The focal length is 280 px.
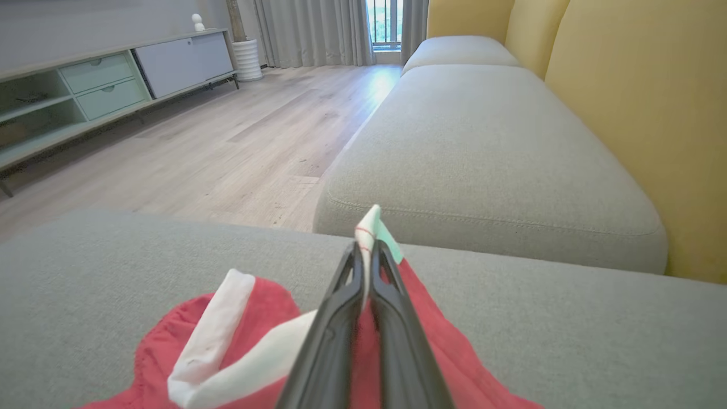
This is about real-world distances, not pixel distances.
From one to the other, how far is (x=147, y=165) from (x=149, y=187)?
27.9 centimetres

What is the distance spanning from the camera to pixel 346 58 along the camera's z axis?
10.624 feet

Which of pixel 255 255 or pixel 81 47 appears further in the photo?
pixel 81 47

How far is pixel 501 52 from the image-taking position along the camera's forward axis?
1.395 m

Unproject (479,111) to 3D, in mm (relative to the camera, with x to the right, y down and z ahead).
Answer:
(279, -278, 672)

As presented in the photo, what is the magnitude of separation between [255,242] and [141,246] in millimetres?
147

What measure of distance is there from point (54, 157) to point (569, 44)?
8.905 feet

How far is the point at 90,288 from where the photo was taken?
0.938 feet

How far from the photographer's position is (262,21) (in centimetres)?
317.6

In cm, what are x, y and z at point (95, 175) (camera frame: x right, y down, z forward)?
(-138.3, -26.4, 138.7)

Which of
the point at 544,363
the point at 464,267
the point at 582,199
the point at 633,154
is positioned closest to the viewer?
the point at 544,363

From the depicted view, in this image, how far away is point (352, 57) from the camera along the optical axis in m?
3.214

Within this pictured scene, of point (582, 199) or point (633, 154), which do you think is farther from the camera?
point (633, 154)

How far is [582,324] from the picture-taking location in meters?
0.229

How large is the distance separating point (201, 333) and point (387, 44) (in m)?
3.735

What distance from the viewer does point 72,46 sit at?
161.3 cm

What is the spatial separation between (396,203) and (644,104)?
52.8 centimetres

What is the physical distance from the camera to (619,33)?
0.626m

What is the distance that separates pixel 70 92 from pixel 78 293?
1.888 metres

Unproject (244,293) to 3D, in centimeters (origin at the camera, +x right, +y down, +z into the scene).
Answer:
(-8.1, 4.5, 18.9)

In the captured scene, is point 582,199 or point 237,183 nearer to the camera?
point 582,199

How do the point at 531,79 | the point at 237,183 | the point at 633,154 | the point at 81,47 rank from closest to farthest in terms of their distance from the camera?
the point at 633,154
the point at 531,79
the point at 237,183
the point at 81,47

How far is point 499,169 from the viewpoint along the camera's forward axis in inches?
18.24
